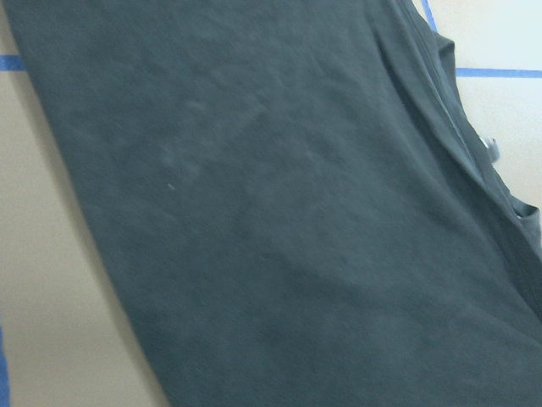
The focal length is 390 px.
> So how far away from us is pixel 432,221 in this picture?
Roughly 32.5 cm from the viewpoint.
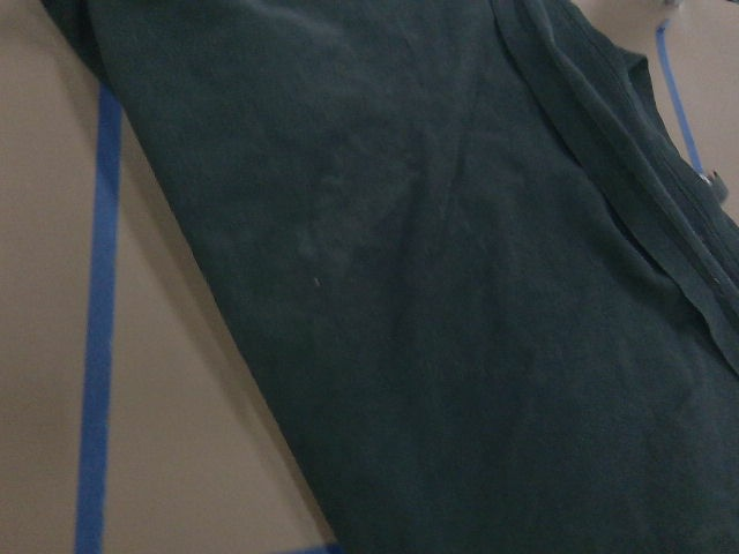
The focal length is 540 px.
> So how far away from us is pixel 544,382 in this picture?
Roughly 27.8 cm from the viewpoint.
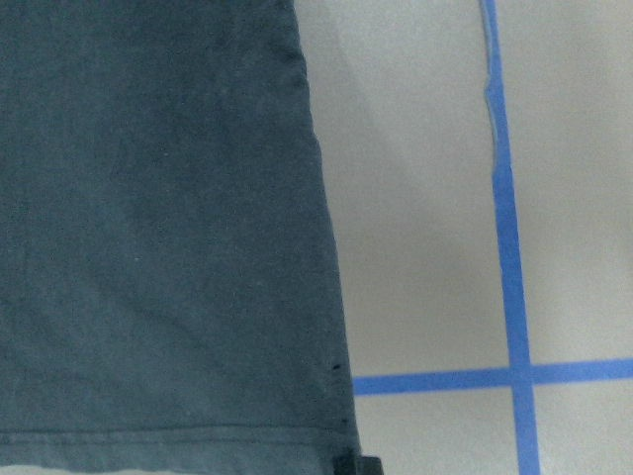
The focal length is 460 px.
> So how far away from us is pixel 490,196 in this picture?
Roughly 22.4 cm from the viewpoint.
